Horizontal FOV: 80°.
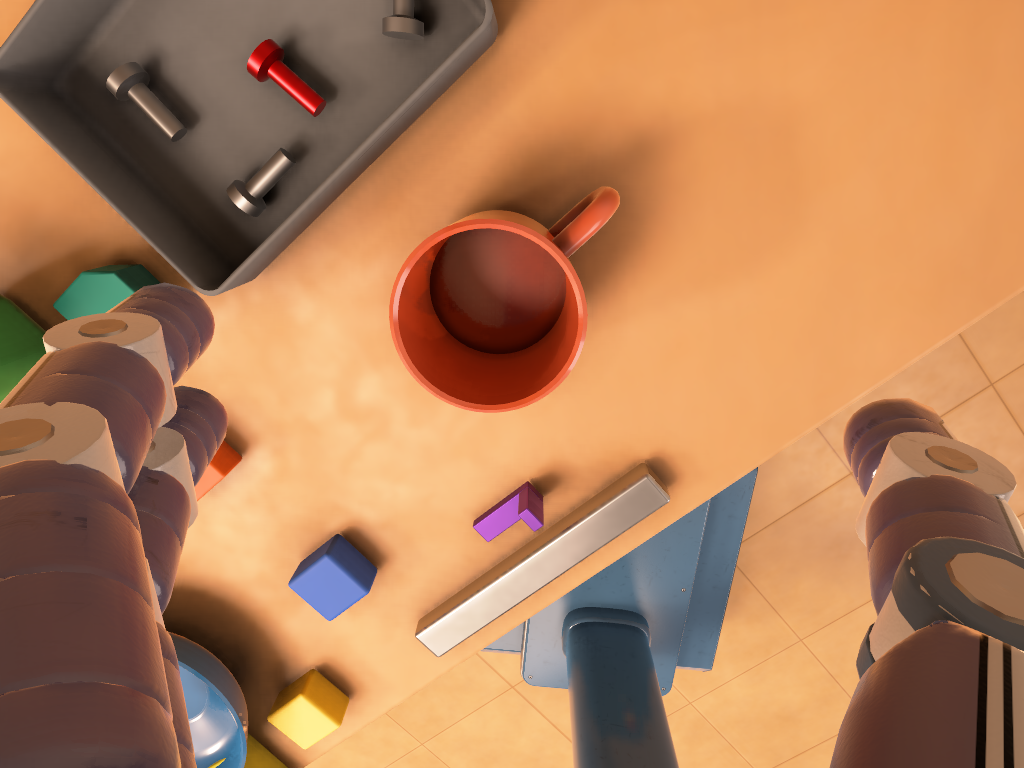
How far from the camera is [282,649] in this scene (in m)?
0.452

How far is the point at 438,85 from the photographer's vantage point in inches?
11.45

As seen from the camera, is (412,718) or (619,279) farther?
(412,718)

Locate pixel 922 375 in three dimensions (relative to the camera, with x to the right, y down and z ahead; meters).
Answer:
(0.883, -0.018, 1.314)

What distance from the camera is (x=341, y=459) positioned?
1.299ft

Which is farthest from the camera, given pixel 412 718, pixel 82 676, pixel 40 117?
pixel 412 718

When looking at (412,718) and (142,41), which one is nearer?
(142,41)

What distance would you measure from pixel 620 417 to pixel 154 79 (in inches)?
12.47

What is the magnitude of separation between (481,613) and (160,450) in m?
0.337

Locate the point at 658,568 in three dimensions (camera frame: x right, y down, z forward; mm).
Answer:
(285, 359, 1188)

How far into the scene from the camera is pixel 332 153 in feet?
1.075

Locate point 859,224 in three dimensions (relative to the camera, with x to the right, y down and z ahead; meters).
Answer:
(0.191, -0.087, 0.335)

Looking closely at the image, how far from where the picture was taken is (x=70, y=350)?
0.296 ft

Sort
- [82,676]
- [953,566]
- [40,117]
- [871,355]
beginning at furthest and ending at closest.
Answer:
[871,355]
[40,117]
[953,566]
[82,676]

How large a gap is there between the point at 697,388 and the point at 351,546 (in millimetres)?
250

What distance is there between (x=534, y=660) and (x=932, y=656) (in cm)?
132.3

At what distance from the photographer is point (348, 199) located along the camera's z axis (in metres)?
0.340

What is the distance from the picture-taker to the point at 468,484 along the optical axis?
399 mm

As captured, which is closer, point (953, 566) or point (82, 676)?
point (82, 676)

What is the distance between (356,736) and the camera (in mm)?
1735

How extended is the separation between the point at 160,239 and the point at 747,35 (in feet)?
1.030

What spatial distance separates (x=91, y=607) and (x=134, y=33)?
1.191 feet

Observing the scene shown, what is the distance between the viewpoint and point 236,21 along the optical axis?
0.308 metres
